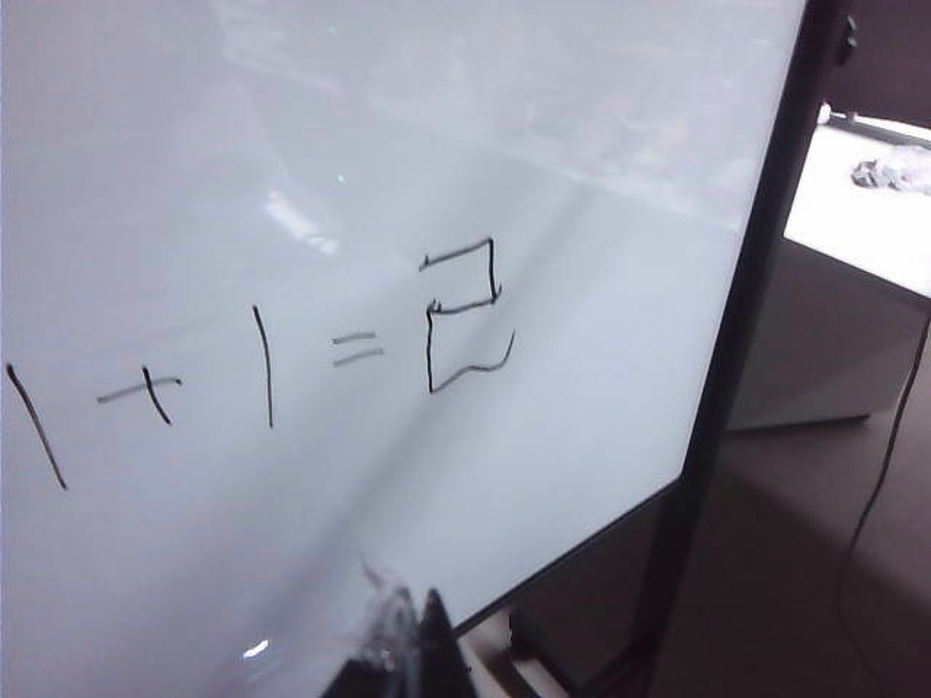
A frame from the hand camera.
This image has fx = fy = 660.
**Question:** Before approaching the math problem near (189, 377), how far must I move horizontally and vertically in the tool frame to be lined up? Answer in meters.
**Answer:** left 0.124 m, down 0.078 m

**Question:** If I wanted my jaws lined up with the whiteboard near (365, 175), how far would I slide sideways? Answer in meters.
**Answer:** left 0.046 m

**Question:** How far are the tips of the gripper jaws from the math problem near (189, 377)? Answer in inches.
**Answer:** 9.5 in

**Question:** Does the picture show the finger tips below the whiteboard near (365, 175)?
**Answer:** yes

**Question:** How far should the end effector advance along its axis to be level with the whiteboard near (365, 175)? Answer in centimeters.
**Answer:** 24.9 cm

